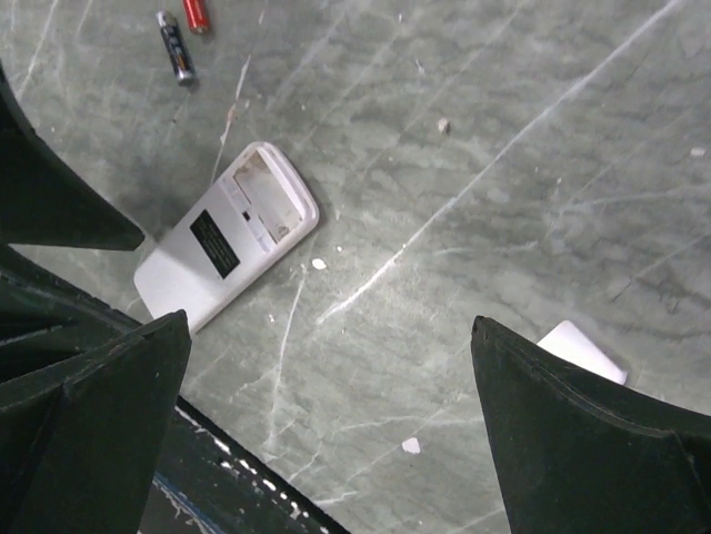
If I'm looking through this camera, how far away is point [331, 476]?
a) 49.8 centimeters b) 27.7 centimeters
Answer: b)
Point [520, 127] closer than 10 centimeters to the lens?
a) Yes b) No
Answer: b)
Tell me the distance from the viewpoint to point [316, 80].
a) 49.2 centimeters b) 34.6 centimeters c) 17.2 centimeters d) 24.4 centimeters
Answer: d)
